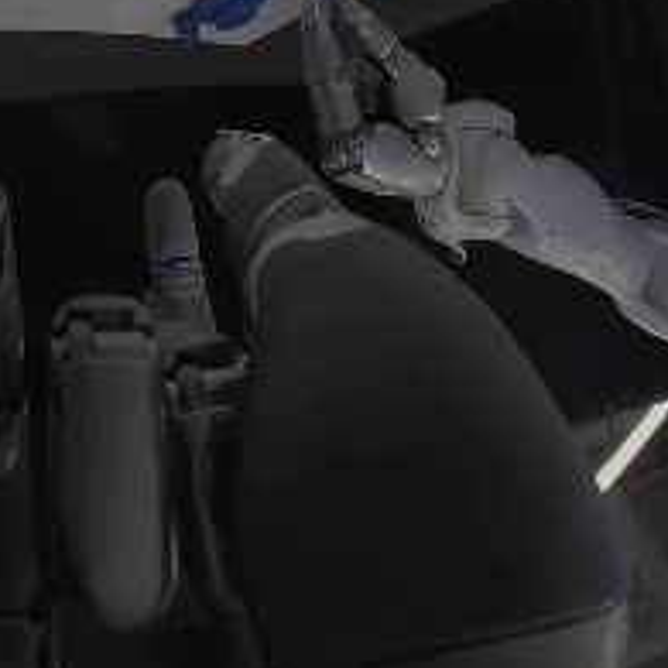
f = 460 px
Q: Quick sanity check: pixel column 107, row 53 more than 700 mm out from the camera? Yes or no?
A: No.
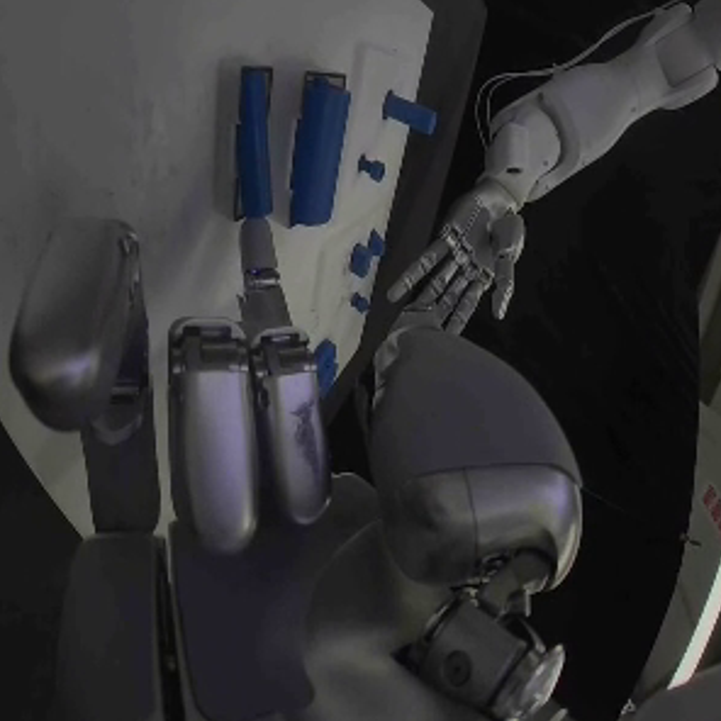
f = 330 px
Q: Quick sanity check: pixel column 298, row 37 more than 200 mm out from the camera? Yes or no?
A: No.
